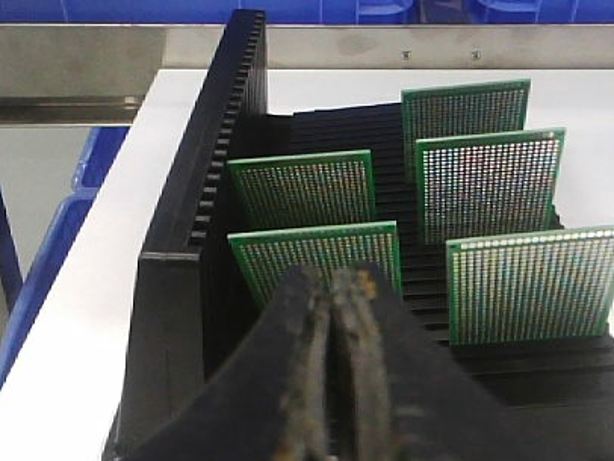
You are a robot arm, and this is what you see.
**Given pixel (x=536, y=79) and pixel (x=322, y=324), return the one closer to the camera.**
The closer one is pixel (x=322, y=324).

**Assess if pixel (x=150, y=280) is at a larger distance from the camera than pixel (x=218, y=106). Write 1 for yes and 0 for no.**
0

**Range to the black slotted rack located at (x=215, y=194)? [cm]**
About 28.3 cm from the camera.

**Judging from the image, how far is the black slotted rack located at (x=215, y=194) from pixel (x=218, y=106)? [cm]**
Around 7.5 cm, point to point.

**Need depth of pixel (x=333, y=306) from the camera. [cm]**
Its depth is about 11.7 cm.

